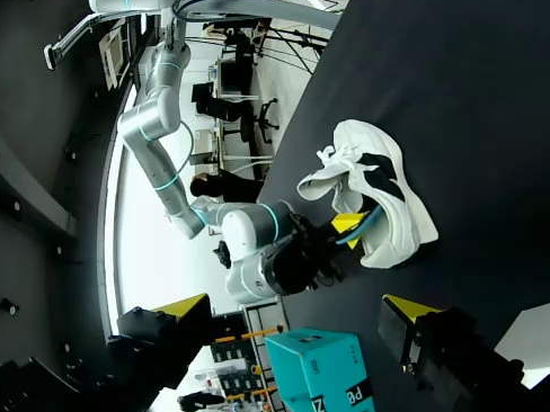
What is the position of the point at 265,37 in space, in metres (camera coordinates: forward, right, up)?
(1.132, -0.079, 0.977)

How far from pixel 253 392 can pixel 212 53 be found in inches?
236.86

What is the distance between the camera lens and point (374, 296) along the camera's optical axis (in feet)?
1.43

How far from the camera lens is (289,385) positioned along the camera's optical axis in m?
0.73

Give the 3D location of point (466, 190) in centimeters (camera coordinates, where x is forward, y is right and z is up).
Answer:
(23.9, 25.0, 2.1)

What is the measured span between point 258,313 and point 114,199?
8.960 feet

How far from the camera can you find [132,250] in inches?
117.64

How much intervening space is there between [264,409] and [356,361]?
112.11 inches

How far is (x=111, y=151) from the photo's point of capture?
3026 mm

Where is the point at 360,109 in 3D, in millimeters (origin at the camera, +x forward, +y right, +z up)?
(438, 171, 199)

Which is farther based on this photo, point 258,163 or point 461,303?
point 258,163

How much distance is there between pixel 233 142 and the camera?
13.511 feet

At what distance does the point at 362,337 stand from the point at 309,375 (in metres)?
0.16

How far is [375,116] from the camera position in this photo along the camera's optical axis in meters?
0.40

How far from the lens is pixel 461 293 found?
24.3 centimetres

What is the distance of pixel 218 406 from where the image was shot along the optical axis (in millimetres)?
2311

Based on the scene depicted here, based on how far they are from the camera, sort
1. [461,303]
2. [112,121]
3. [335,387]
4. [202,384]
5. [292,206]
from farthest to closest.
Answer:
[112,121]
[202,384]
[292,206]
[335,387]
[461,303]

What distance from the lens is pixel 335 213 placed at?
1.864 feet

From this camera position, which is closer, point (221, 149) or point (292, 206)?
point (292, 206)

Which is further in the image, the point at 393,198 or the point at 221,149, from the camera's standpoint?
the point at 221,149

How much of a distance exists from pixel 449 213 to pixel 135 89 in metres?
5.53

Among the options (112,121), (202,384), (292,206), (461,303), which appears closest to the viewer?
(461,303)

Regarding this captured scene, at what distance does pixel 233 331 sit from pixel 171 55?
8.924 ft
